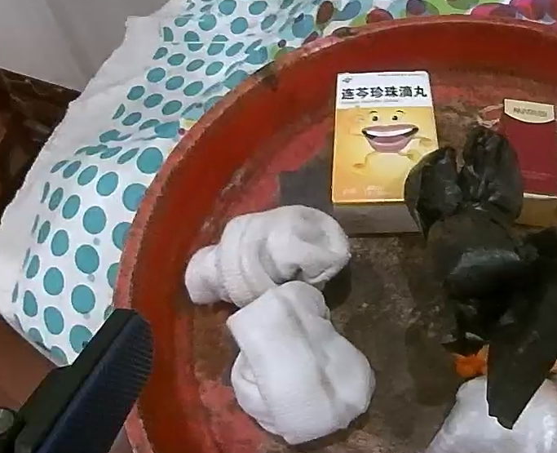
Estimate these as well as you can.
(1) Is the crumpled black plastic bag at pixel column 490, row 254 at less than 20 cm from the camera? Reply YES or NO.
Solution: YES
(2) how far away is the crumpled black plastic bag at pixel column 490, row 254 from the yellow medicine box at pixel column 384, row 148
Reply in plain English.
Solution: A straight line from the yellow medicine box at pixel column 384, row 148 to the crumpled black plastic bag at pixel column 490, row 254 would be 11.4 cm long.
(3) Depth to the rolled white sock at pixel column 298, row 372, please. Reply in plain English.
Solution: The rolled white sock at pixel column 298, row 372 appears at a camera distance of 17.0 cm.
(4) Depth reading at the yellow medicine box at pixel column 384, row 148? Reply in plain English.
Solution: The distance from the camera to the yellow medicine box at pixel column 384, row 148 is 23.5 cm.
(5) How long would a straight line from the rolled white sock at pixel column 298, row 372 to the white plastic bag at pixel column 523, row 441 be? Reply in plain English.
Solution: The vector from the rolled white sock at pixel column 298, row 372 to the white plastic bag at pixel column 523, row 441 has a length of 8.2 cm.
(6) which is deeper the spot at column 383, row 44 or the red box at pixel column 535, row 156
Reply in plain English.
Solution: Of the spot at column 383, row 44 and the red box at pixel column 535, row 156, the one farther from the camera is the spot at column 383, row 44.
(7) Judge whether the spot at column 99, row 94 lies more than 26 cm away from the camera. Reply YES or NO.
Solution: YES
